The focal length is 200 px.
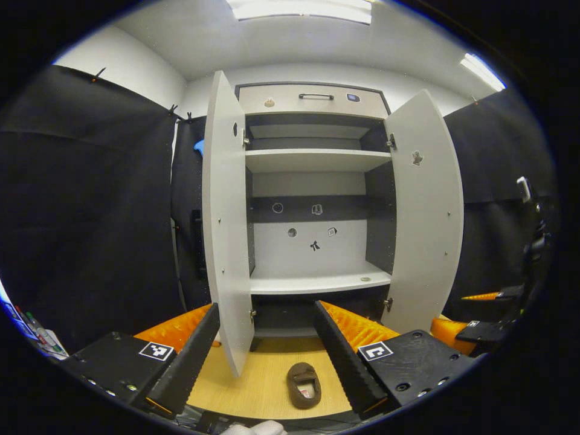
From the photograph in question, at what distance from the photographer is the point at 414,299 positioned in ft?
1.354

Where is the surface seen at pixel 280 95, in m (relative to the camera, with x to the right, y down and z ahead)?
(-0.019, -0.490, 0.555)

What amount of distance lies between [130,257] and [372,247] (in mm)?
989

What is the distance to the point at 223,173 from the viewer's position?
0.340 meters

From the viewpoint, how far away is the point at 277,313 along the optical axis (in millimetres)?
617

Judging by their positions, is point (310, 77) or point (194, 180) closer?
point (194, 180)

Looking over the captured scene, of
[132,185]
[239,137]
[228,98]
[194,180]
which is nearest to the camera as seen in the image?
[228,98]

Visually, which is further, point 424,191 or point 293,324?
point 293,324

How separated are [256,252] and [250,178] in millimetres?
330

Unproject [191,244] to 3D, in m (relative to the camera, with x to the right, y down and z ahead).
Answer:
(-0.489, 0.154, 0.870)

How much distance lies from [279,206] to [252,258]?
24.8cm

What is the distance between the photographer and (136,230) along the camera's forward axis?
62.4 centimetres

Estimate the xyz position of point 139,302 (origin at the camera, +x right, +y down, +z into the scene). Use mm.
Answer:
(-642, 427, 568)

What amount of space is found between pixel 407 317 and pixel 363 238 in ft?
1.398

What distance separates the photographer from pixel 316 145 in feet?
2.561

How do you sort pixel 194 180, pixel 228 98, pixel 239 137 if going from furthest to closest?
pixel 194 180 → pixel 239 137 → pixel 228 98

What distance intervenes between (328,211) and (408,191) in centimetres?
34.4

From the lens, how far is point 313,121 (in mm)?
636

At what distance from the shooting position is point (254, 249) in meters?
0.741

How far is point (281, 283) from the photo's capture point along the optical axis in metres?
0.562

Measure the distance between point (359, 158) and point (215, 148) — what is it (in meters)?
0.474

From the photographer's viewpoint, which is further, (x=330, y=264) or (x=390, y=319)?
(x=330, y=264)

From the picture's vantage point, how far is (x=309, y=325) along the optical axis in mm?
542
